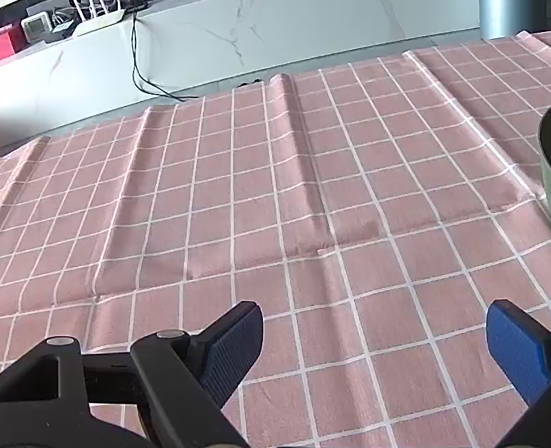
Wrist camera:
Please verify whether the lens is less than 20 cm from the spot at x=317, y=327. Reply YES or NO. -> NO
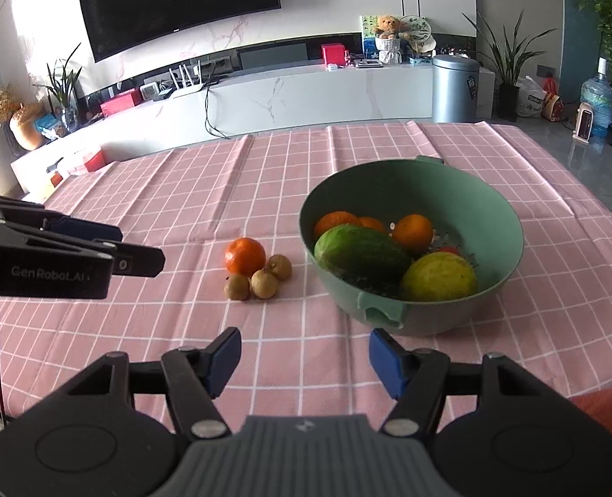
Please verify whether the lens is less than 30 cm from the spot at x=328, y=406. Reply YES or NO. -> YES
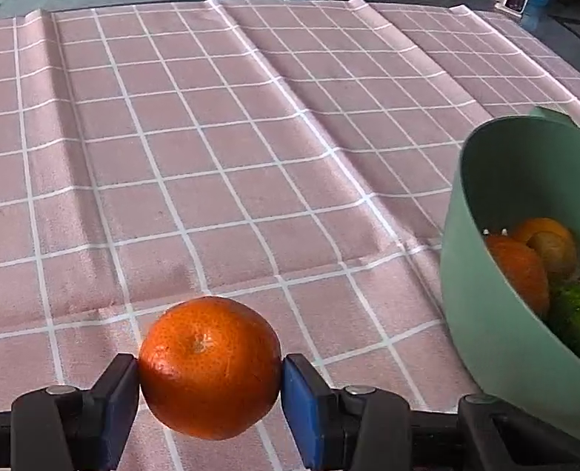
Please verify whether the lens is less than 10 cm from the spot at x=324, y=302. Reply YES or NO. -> NO
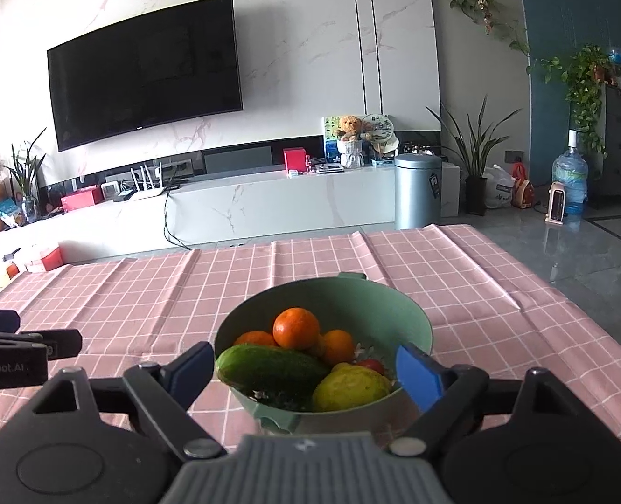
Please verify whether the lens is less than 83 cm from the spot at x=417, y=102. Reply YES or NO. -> NO
